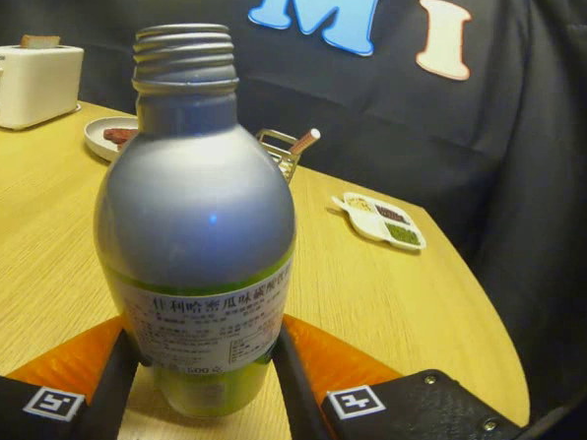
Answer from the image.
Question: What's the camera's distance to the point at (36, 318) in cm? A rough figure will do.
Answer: 17

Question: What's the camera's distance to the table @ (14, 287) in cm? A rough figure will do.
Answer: 18

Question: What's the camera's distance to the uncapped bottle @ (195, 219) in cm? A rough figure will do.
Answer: 7

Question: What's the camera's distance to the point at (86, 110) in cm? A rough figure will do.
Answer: 57

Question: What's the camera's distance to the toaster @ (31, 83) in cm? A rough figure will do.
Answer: 36

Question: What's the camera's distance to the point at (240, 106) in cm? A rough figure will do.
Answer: 73

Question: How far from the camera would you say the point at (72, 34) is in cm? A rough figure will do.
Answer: 61

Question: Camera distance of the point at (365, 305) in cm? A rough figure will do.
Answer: 33

